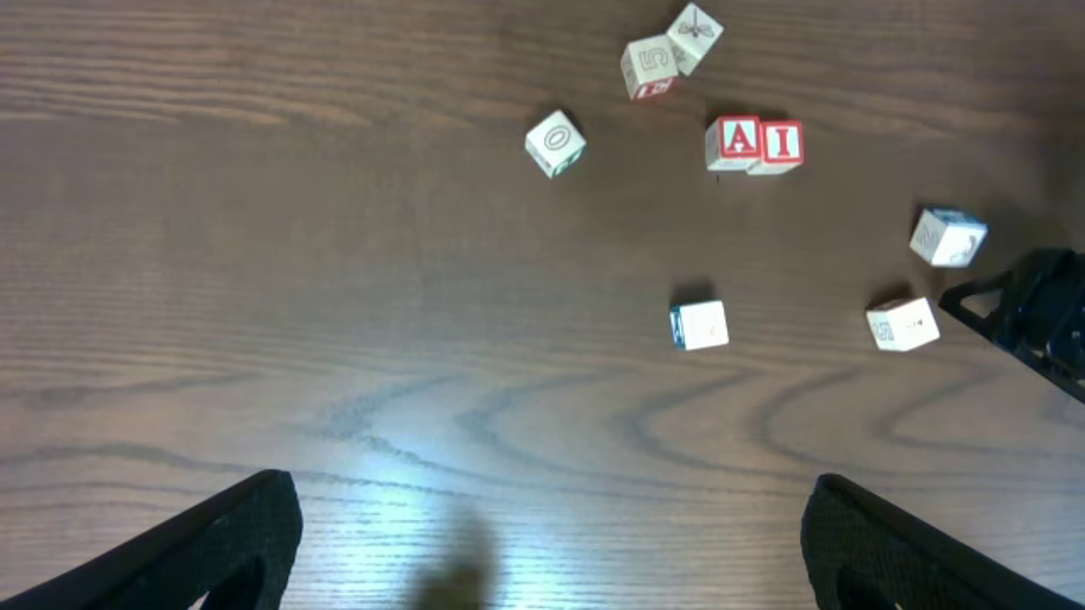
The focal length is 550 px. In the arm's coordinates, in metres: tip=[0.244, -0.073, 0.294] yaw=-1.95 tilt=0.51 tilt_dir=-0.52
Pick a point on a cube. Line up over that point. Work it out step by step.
Cube: pixel (650, 68)
Where the gripper would land: (512, 372)
Error right in the picture ~ 0.092 m
Error up in the picture ~ 0.212 m
Picture right, in the arm's axes = (cos(yaw), sin(yaw)) = (cos(-1.95), sin(-1.95)) = (-0.370, -0.929)
Picture up, in the arm's axes = (-sin(yaw), cos(yaw)) = (0.929, -0.370)
Move = error right * picture right + error up * picture up = 0.092 * (-0.370, -0.929) + 0.212 * (0.929, -0.370) = (0.163, -0.164) m
Goal = tip + move = (0.244, -0.073) + (0.163, -0.164) = (0.407, -0.237) m
Length of the move = sqrt(0.163**2 + (-0.164)**2) = 0.231 m
Lined up to begin with (within 0.02 m)? 0.231 >= 0.02, so no
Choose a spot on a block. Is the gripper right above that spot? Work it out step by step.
Block: pixel (946, 238)
Where the gripper would land: (512, 372)
Error right in the picture ~ 0.311 m
Error up in the picture ~ 0.098 m
Picture right, in the arm's axes = (cos(yaw), sin(yaw)) = (cos(-1.95), sin(-1.95)) = (-0.370, -0.929)
Picture up, in the arm's axes = (-sin(yaw), cos(yaw)) = (0.929, -0.370)
Move = error right * picture right + error up * picture up = 0.311 * (-0.370, -0.929) + 0.098 * (0.929, -0.370) = (-0.024, -0.325) m
Goal = tip + move = (0.244, -0.073) + (-0.024, -0.325) = (0.220, -0.398) m
Length of the move = sqrt((-0.024)**2 + (-0.325)**2) = 0.326 m
Lined up (within 0.02 m)? 0.326 >= 0.02, so no
